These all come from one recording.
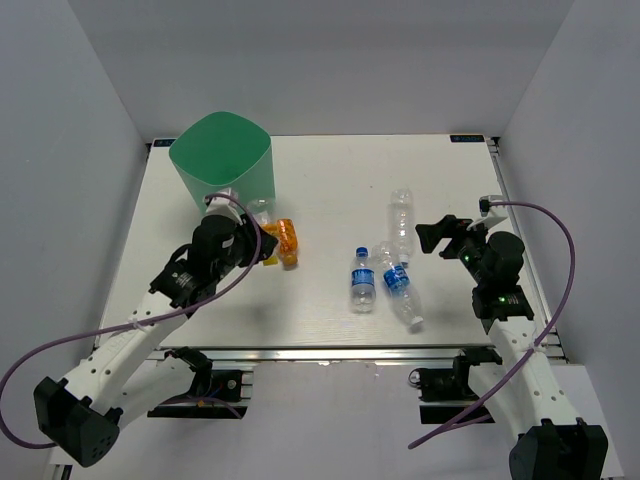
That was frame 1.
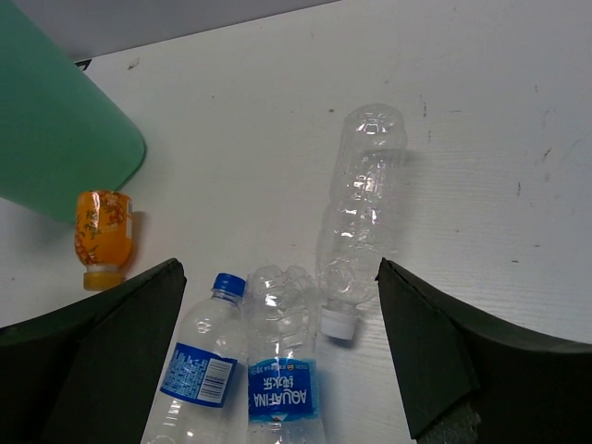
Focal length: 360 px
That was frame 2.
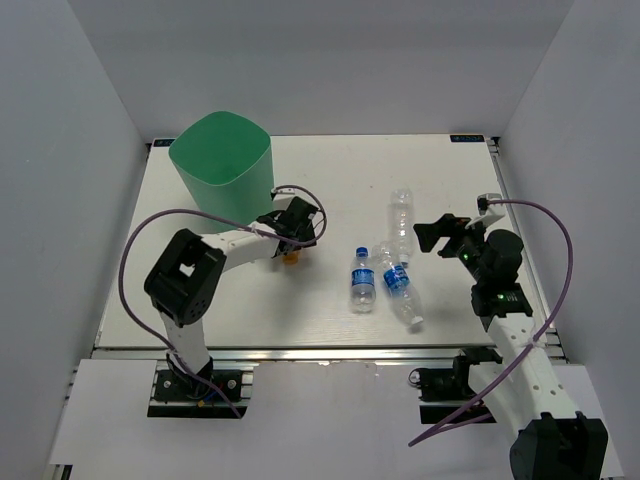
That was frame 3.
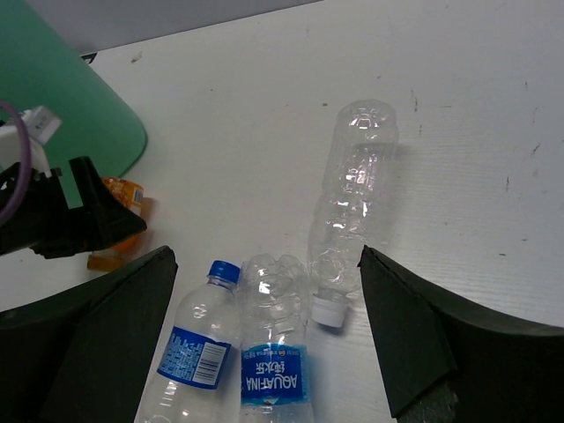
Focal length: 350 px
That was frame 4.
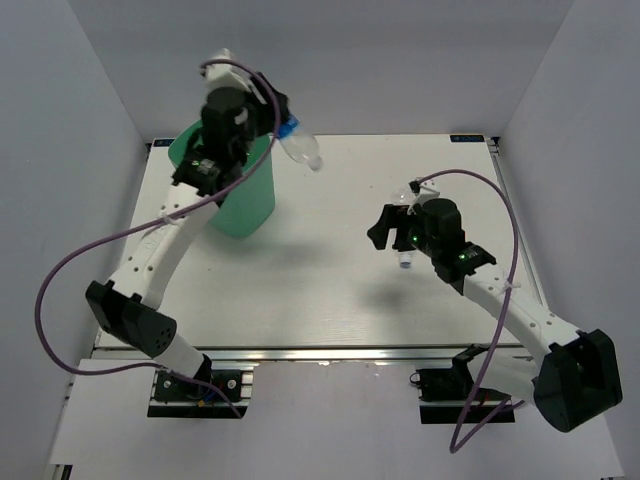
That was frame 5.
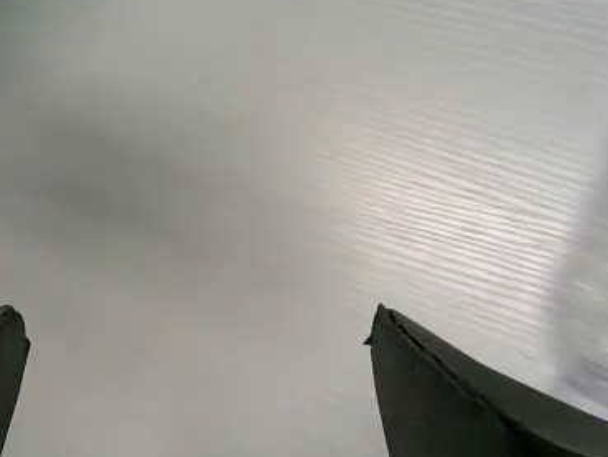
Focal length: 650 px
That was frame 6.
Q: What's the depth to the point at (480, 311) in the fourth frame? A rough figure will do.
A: around 8 cm
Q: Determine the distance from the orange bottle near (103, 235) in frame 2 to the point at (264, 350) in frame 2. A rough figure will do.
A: around 26 cm
